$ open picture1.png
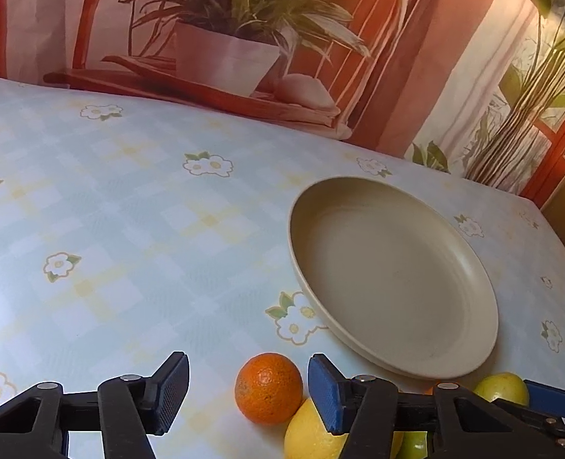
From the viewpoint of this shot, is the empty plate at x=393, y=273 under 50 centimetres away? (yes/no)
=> yes
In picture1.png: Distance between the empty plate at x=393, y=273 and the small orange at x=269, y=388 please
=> 17.0 centimetres
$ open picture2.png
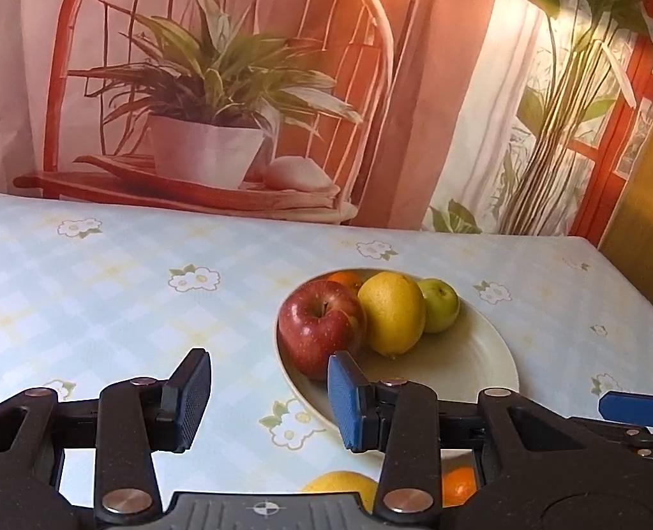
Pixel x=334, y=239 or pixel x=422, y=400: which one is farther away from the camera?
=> pixel x=334, y=239
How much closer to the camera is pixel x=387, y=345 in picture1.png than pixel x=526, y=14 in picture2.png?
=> 28.0 centimetres
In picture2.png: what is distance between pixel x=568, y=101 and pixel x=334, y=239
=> 42.8 centimetres
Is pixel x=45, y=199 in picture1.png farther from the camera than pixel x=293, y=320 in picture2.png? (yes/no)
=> no
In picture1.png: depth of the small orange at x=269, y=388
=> 17.3 centimetres
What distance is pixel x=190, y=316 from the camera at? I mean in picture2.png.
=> 36.9 centimetres
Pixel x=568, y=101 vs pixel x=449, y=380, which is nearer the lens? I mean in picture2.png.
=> pixel x=449, y=380
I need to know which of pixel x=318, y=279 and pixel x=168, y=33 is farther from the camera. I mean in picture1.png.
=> pixel x=168, y=33
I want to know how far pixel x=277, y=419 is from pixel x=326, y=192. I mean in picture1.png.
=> 20.0 centimetres
